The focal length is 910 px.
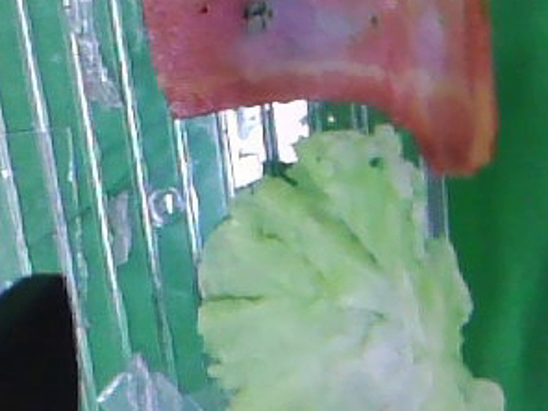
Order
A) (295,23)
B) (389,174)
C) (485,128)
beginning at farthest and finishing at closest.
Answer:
(295,23), (389,174), (485,128)

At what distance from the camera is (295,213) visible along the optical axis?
0.704 ft

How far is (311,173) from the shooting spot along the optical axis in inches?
8.23

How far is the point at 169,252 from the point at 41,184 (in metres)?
0.036

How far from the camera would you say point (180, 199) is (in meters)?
0.228

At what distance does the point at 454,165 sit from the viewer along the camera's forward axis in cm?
13.6

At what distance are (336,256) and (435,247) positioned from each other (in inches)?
2.04

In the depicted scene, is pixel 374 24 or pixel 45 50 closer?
pixel 374 24

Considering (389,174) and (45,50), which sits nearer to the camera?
(389,174)

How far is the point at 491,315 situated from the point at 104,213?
99mm

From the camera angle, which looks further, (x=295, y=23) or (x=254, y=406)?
(x=254, y=406)

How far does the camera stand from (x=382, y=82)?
190 mm

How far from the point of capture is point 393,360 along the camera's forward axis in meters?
0.209

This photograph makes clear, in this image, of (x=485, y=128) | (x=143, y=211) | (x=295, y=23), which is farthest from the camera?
(x=143, y=211)

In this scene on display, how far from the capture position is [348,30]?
0.652ft

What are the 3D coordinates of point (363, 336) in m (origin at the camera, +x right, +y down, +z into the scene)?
(0.021, 0.030, 0.214)

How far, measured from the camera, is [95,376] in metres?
0.249

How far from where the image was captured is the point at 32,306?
4.28 inches

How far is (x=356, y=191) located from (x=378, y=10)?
4.0 cm

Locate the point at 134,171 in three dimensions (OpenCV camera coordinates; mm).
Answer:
(-34, -9, 227)

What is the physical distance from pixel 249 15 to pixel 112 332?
0.092 meters

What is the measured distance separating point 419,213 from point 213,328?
0.086 m

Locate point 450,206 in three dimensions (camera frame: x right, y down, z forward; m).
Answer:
(0.043, 0.000, 0.219)
